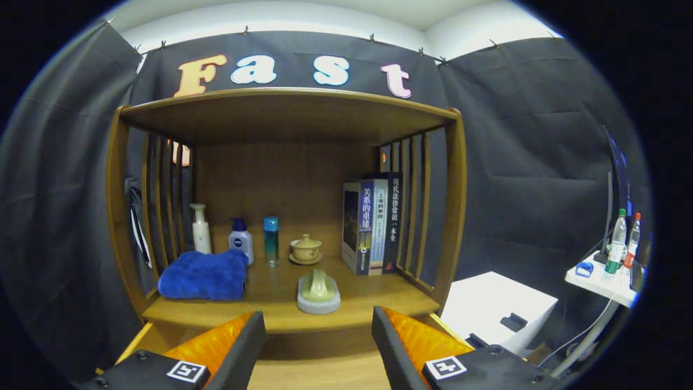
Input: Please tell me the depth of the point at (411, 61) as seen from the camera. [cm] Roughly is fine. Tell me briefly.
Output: The range from the camera to the point at (411, 61) is 131 cm.
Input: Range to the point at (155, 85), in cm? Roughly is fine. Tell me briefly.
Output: The distance between the lens and the point at (155, 85) is 81 cm.
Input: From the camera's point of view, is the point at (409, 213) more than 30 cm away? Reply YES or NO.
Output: YES
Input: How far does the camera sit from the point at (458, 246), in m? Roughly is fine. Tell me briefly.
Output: In this image, the depth of the point at (458, 246) is roughly 0.35 m.
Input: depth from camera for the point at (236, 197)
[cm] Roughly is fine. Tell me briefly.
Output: Seen from the camera, the point at (236, 197) lies at a depth of 59 cm.
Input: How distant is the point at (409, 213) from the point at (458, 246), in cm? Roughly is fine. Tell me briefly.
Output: From the point at (458, 246) to the point at (409, 213) it is 17 cm.
